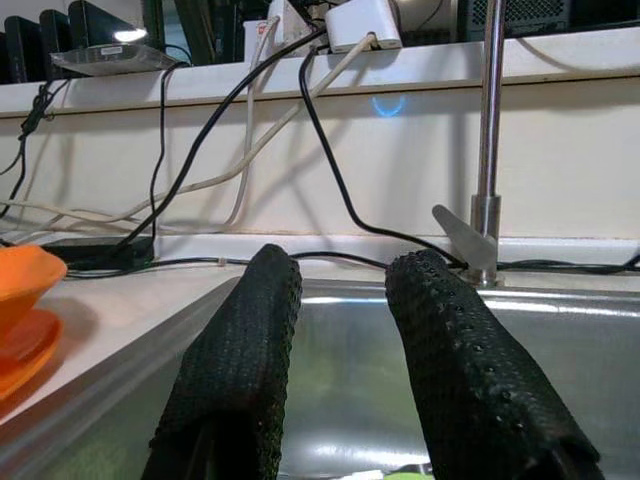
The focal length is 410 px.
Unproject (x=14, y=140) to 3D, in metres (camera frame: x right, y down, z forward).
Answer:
(-0.440, -0.137, 0.576)

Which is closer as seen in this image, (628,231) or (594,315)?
(594,315)

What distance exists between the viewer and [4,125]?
0.57m

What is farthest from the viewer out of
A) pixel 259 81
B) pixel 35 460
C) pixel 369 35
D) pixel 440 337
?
pixel 259 81

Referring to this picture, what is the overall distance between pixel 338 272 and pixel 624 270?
292 mm

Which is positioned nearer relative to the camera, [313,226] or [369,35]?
[369,35]

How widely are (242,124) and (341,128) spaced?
124 mm

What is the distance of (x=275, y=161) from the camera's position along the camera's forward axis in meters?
0.49

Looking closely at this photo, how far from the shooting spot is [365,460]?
15.17 inches

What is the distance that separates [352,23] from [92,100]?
343mm

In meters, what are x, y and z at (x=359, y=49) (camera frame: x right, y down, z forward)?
(0.038, -0.174, 0.374)

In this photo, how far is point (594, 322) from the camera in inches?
13.26

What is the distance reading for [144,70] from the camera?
472 millimetres

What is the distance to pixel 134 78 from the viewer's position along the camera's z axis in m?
0.48

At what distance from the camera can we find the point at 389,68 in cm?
41.0

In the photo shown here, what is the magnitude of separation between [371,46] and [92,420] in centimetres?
39.5

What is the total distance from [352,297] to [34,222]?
0.49 m

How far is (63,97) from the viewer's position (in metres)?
0.51

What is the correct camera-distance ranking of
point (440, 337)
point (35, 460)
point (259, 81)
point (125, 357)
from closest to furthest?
point (440, 337), point (35, 460), point (125, 357), point (259, 81)

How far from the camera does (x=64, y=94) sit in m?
0.51

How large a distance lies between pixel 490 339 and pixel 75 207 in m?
0.62

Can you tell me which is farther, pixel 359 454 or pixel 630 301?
pixel 359 454

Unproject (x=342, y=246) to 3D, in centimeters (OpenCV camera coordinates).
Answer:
(2.8, 1.4, 48.1)
